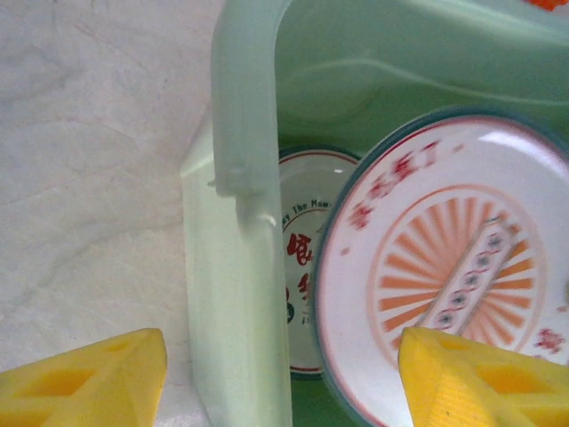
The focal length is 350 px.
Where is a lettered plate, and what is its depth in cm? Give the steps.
Position in the image: (315, 173)
Endpoints: (289, 332), (321, 146)
Size in pixels = √((321 - 289)² + (332 - 146)²) = 189 px
Real size ≈ 14.3 cm
Depth = focal length · real size / size in pixels = 350 · 14.3 / 189 = 26.5 cm
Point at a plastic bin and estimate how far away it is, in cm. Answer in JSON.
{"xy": [339, 71], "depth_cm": 16.7}
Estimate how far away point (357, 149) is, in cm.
29.2
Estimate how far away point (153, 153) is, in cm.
25.7
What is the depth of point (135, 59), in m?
0.253
